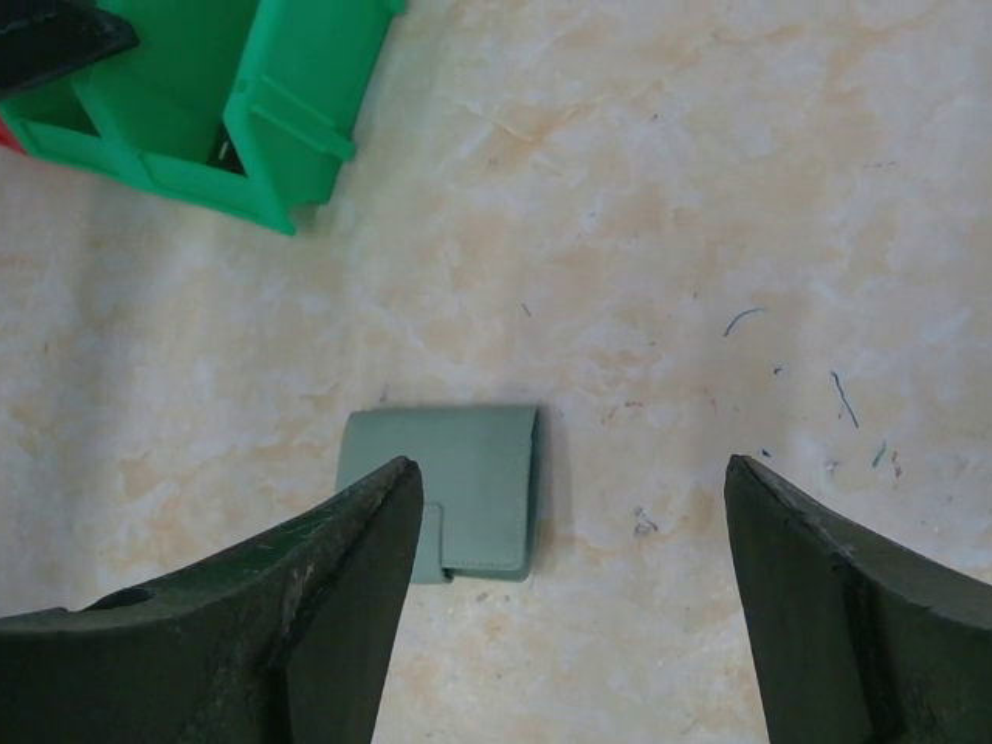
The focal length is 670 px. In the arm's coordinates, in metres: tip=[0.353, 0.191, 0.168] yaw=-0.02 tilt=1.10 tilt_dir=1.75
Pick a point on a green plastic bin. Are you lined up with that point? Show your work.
Green plastic bin: pixel (210, 117)
Spot straight below the gripper: (706, 489)
Gap right in the image ≈ -0.297 m
Gap up in the image ≈ 0.230 m
Image right, in the arm's axes = (cos(yaw), sin(yaw)) = (cos(-0.02), sin(-0.02)) = (1.000, -0.020)
Image up, in the arm's axes = (-sin(yaw), cos(yaw)) = (0.020, 1.000)
Move = gap right × image right + gap up × image up = -0.297 × (1.000, -0.020) + 0.230 × (0.020, 1.000) = (-0.292, 0.236) m
Goal = tip + move = (0.353, 0.191) + (-0.292, 0.236) = (0.061, 0.427) m
Distance to move = √((-0.292)² + 0.236²) = 0.375 m
Lined up (within 0.02 m)? 0.375 ≥ 0.02, so no
